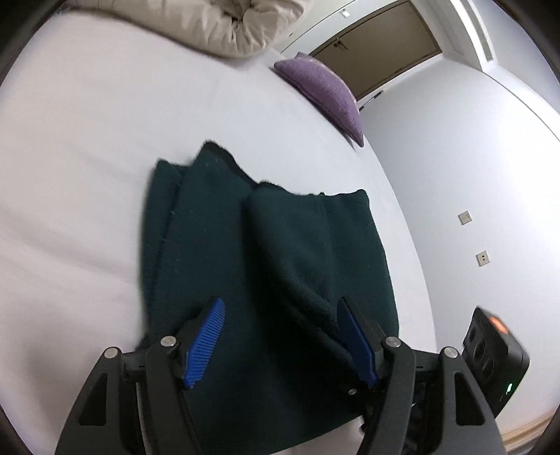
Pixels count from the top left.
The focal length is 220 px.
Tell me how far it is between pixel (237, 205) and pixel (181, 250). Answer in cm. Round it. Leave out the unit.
6
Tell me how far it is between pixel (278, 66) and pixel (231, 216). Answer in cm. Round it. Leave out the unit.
62
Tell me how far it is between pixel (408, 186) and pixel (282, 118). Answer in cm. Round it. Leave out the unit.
165
